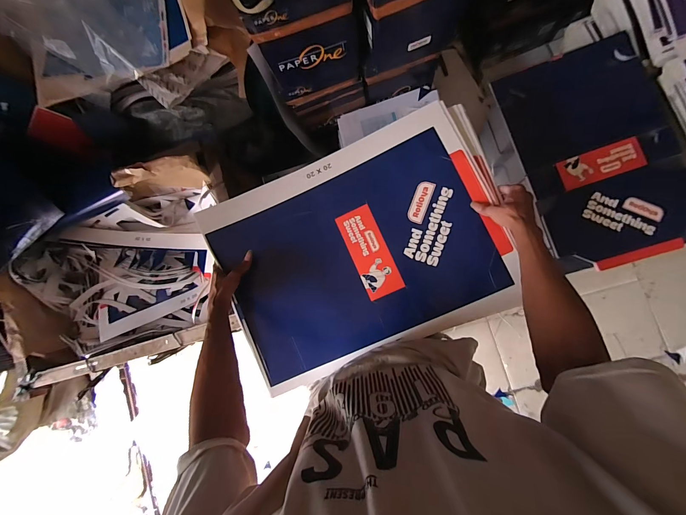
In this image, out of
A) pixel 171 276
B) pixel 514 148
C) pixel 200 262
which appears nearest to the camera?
pixel 514 148

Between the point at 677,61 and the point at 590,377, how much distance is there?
1.000 m

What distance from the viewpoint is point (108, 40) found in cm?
68.5

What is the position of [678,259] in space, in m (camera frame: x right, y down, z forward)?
(1.337, 0.008, 1.202)

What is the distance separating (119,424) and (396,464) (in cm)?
193.9

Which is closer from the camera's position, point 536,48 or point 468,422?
point 468,422

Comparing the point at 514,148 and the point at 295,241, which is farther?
the point at 514,148

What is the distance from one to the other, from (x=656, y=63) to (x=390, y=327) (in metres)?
1.012

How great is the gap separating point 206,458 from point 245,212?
20.10 inches

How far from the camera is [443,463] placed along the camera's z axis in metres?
0.228

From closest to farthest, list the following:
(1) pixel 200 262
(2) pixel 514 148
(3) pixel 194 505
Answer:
(3) pixel 194 505, (2) pixel 514 148, (1) pixel 200 262

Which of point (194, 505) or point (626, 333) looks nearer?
point (194, 505)

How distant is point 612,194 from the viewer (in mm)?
789

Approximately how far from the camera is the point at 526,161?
831 millimetres

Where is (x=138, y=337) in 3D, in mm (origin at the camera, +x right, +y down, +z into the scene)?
(-673, 263, 996)

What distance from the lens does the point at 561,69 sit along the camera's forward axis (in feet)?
2.837

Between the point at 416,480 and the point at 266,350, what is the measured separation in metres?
0.521

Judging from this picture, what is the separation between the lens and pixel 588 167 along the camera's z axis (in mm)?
801

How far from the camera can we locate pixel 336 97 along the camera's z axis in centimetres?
94.0

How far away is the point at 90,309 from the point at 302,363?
91.0cm

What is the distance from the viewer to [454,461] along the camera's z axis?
0.233 metres

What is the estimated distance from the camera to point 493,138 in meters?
0.959

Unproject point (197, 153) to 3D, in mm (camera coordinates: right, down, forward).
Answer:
(-410, -294, 850)
